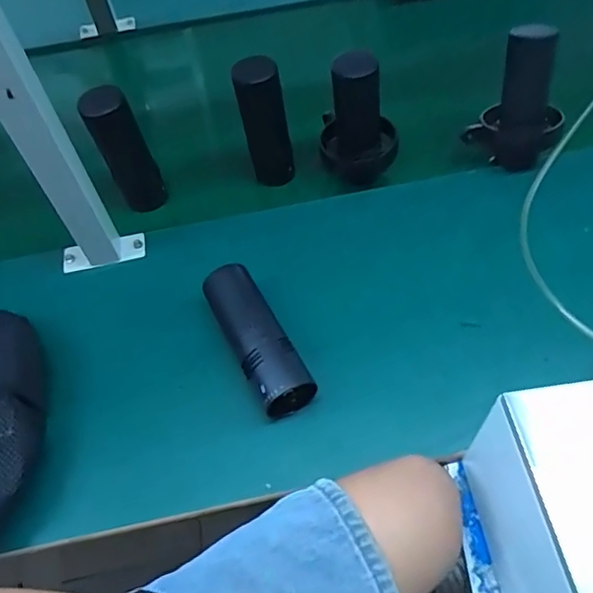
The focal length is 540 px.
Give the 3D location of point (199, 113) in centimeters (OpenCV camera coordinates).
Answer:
(-15.2, -28.7, 83.7)

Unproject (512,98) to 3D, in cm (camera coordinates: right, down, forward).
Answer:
(27.0, -24.8, 67.2)

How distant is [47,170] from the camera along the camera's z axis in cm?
55.2

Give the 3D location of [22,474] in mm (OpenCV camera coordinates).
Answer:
(-241, 156, 480)

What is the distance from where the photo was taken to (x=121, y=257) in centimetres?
66.2

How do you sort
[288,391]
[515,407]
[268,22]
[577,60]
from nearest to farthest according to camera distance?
[515,407] < [288,391] < [577,60] < [268,22]

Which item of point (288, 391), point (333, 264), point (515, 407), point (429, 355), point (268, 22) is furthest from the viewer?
point (268, 22)

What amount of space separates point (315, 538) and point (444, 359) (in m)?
0.252

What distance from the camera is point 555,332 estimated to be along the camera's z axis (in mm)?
547

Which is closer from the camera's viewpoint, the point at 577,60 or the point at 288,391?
the point at 288,391

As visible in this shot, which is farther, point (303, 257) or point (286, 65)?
point (286, 65)

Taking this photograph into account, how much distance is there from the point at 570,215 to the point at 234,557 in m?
0.509

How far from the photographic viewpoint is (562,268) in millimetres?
599

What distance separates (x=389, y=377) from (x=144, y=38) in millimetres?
825

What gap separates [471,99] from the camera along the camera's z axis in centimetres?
93.9

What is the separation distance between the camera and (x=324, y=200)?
2.285ft

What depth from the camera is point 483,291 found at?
1.964ft

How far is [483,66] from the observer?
940mm

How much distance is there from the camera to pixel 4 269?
66.7 centimetres

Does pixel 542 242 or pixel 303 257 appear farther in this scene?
pixel 303 257

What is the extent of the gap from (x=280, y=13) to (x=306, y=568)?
0.991 meters

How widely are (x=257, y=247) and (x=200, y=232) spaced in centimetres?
7.6

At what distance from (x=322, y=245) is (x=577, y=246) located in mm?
293
